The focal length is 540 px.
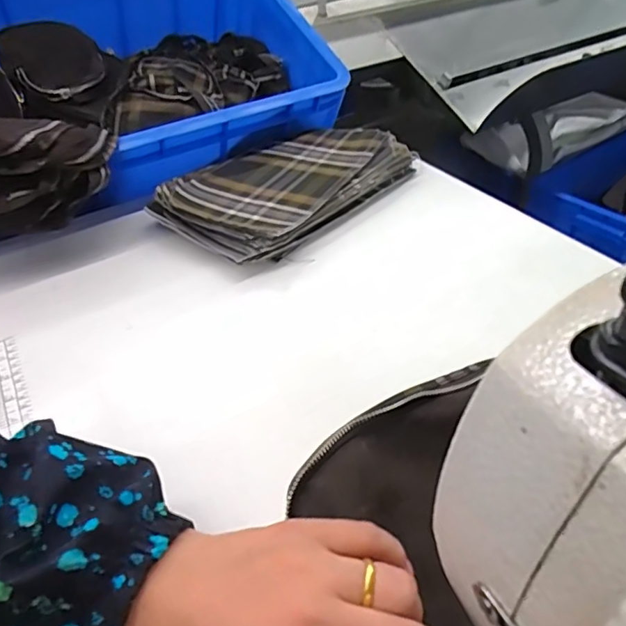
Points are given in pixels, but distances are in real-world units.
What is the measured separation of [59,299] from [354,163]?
1.139ft

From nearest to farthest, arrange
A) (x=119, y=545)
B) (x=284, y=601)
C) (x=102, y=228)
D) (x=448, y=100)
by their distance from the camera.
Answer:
1. (x=284, y=601)
2. (x=119, y=545)
3. (x=102, y=228)
4. (x=448, y=100)

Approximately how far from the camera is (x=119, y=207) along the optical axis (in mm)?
619

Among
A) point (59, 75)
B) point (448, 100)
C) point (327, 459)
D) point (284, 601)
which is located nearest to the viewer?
point (284, 601)

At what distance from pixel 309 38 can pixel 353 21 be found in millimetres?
439

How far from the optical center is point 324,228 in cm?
55.3

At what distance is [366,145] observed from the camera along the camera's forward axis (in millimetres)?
637

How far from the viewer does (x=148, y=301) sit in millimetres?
476

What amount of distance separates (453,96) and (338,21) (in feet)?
0.93

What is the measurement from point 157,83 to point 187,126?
0.15 metres

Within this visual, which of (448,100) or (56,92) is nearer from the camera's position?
(56,92)

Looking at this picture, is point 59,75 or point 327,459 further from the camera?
point 59,75

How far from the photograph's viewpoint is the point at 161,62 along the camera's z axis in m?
0.78

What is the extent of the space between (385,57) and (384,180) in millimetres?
569

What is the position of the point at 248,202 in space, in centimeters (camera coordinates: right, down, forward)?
(-6.8, -11.6, 56.3)

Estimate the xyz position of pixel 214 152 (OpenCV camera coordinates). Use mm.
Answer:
(-124, -202, 670)

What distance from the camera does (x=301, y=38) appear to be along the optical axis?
2.408 ft

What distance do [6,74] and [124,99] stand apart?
0.15 metres

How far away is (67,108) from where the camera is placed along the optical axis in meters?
0.69

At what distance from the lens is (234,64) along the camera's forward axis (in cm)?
81.3

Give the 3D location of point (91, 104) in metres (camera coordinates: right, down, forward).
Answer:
(-0.295, -0.278, 0.706)

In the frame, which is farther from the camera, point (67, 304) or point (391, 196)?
point (391, 196)

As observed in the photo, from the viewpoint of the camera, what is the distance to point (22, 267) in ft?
1.76
